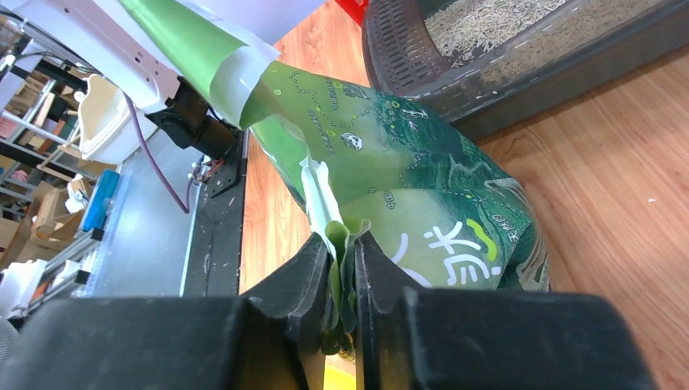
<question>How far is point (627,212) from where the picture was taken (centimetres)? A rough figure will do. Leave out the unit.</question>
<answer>24</answer>
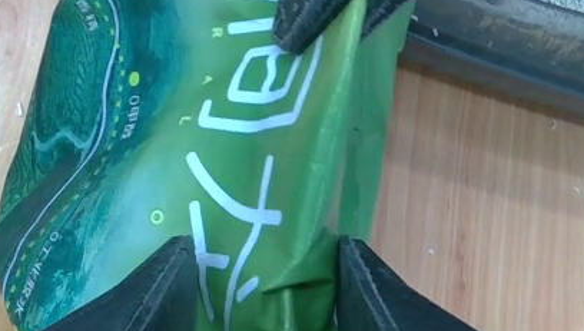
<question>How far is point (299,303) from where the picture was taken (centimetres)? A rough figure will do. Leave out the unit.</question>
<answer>13</answer>
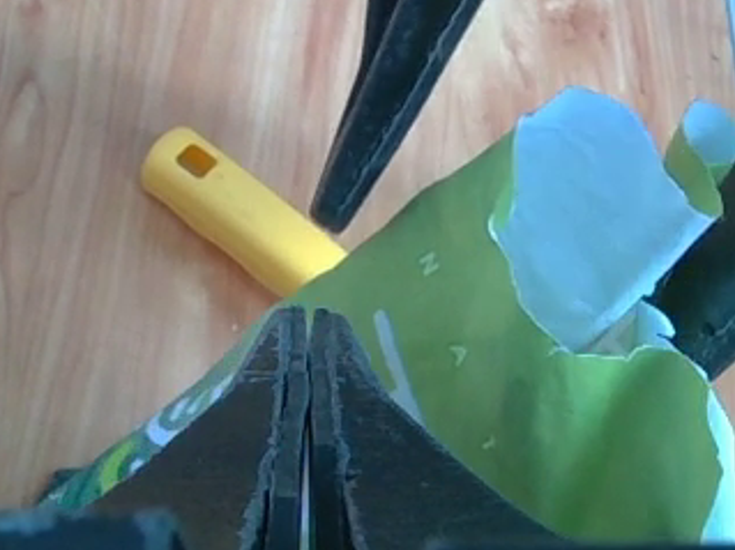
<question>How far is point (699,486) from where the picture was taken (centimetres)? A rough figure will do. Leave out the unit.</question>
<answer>12</answer>
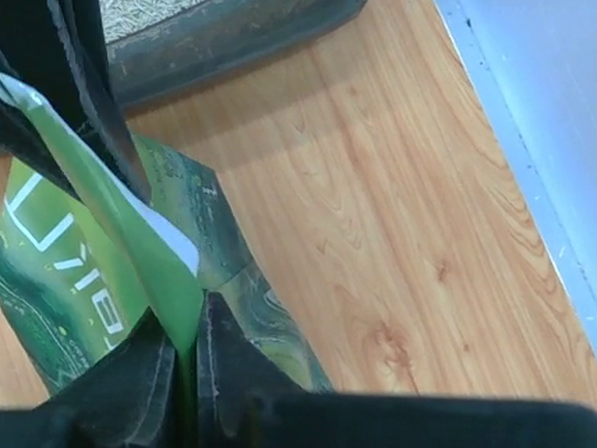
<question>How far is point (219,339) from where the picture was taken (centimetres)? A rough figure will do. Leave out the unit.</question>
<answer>11</answer>
